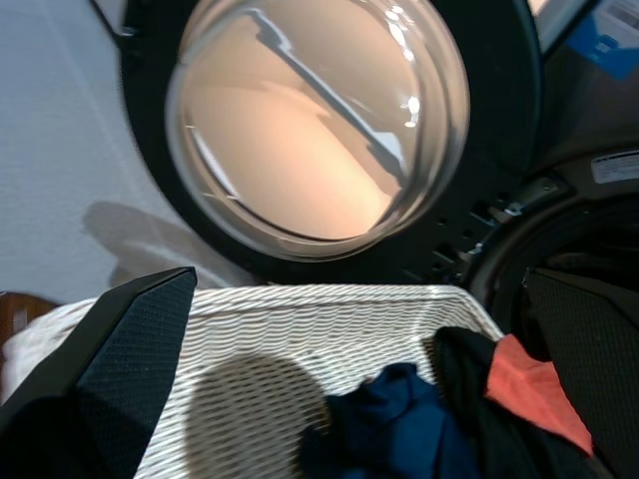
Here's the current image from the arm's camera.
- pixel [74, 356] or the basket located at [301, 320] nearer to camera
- pixel [74, 356]
